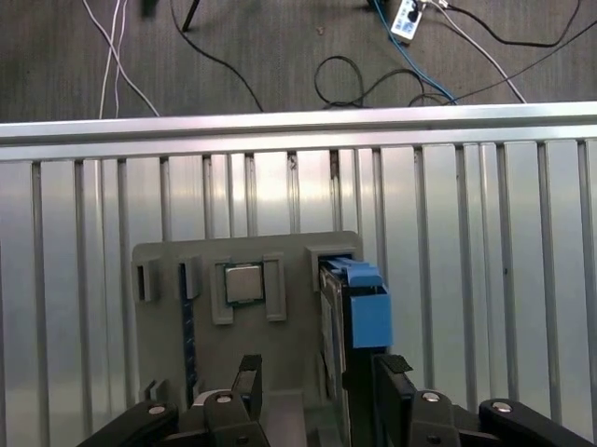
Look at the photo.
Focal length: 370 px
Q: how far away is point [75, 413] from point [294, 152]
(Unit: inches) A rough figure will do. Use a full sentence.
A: Measured point to point, point [294, 152] and point [75, 413] are 13 inches apart.
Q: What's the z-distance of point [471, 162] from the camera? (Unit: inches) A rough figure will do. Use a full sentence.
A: From where the picture was taken, point [471, 162] is about 14 inches away.
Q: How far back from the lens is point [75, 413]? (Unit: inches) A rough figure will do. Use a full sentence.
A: Relative to the camera, point [75, 413] sits at a depth of 13 inches.
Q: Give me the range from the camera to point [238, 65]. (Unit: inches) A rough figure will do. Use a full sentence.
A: Along the camera's viewing axis, point [238, 65] is 47 inches out.
